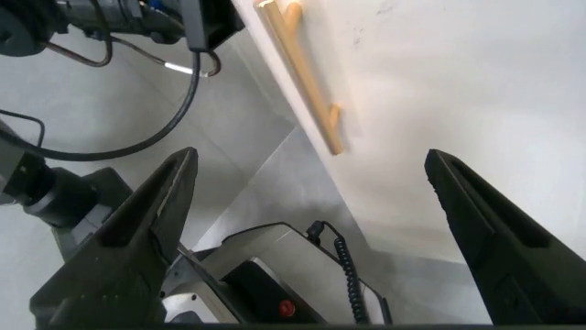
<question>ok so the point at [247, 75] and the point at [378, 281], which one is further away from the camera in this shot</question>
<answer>the point at [247, 75]</answer>
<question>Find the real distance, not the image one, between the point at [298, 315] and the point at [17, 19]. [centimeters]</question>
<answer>54.3 cm</answer>
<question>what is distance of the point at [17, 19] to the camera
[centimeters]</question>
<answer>24.2 cm</answer>
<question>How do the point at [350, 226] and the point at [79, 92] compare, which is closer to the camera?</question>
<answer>the point at [79, 92]</answer>
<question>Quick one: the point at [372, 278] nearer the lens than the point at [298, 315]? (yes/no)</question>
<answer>no</answer>
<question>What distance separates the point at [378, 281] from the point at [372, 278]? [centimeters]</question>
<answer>1.8 cm</answer>
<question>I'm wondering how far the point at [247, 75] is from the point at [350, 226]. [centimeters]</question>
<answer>51.0 cm</answer>
